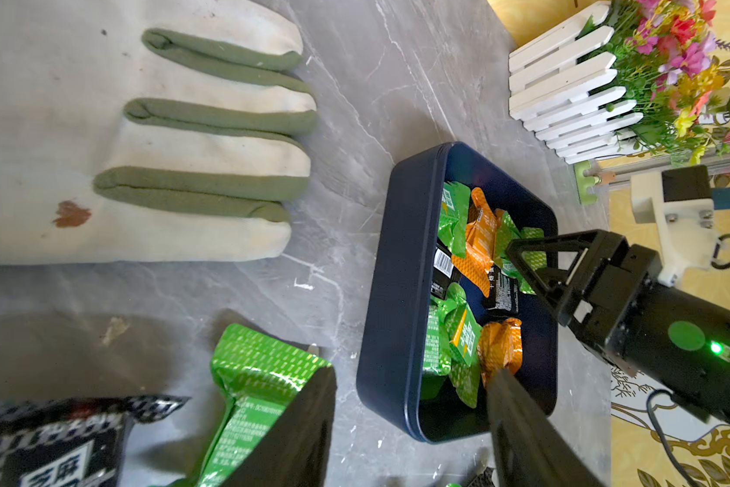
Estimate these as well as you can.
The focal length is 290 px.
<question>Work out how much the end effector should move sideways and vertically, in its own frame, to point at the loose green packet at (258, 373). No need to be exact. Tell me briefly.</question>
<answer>It's 0.08 m left and 0.06 m down.</answer>
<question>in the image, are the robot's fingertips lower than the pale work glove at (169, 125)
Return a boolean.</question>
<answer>True.</answer>
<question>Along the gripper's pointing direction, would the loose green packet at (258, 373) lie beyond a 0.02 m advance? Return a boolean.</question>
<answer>True</answer>
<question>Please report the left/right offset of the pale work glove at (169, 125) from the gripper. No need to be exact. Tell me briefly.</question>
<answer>I'd say 0.12 m left.</answer>
